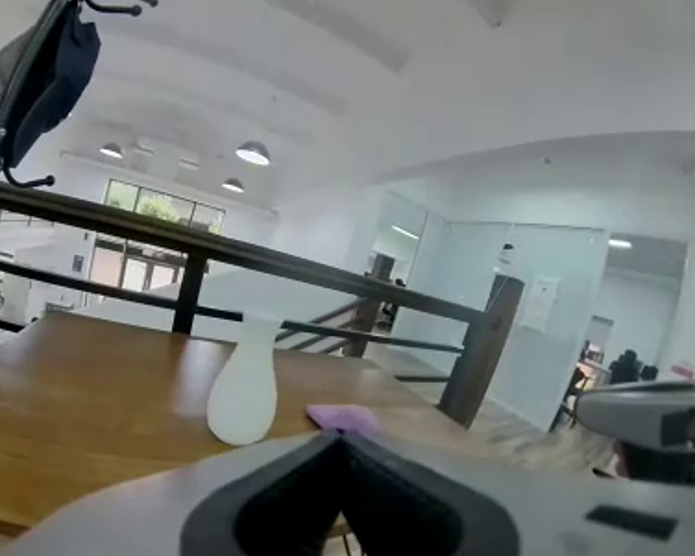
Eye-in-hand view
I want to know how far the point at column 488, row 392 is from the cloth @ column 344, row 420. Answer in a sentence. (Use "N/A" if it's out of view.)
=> The cloth @ column 344, row 420 lies at a distance from the point at column 488, row 392 of about 3.76 metres.
